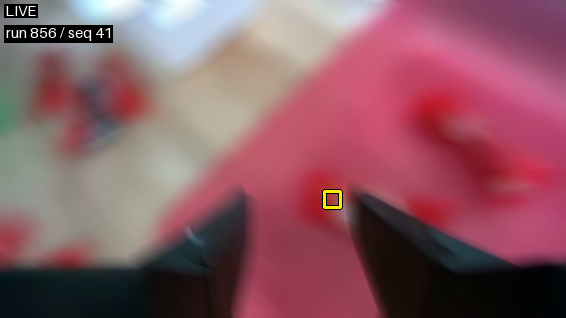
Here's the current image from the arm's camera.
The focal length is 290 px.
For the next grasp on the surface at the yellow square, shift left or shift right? Right.
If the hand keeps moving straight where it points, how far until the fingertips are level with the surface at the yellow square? 3 inches.
